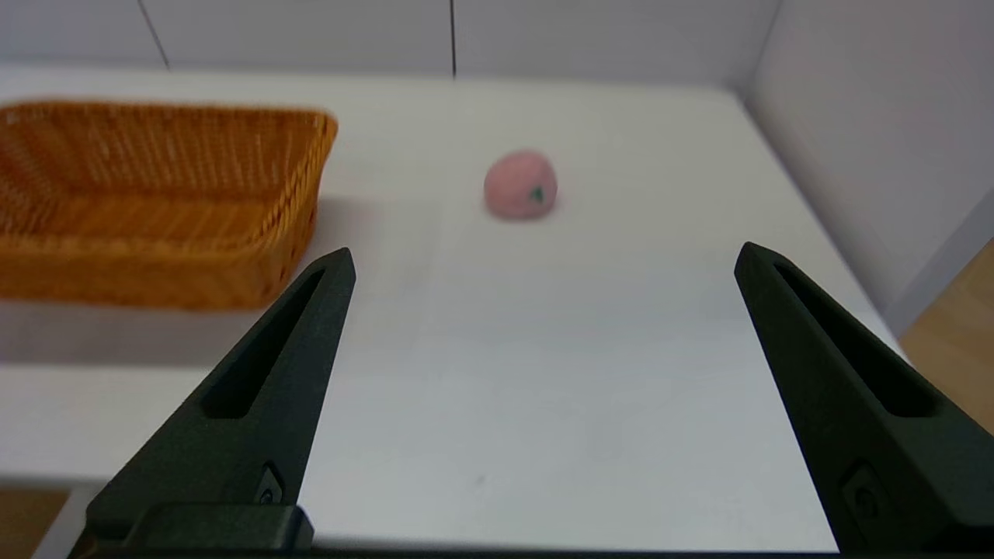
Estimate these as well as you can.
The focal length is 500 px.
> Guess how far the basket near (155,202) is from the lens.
About 44 cm.
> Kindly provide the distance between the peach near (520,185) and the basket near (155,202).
About 32 cm.
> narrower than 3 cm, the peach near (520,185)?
No.
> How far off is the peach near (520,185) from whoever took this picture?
About 40 cm.
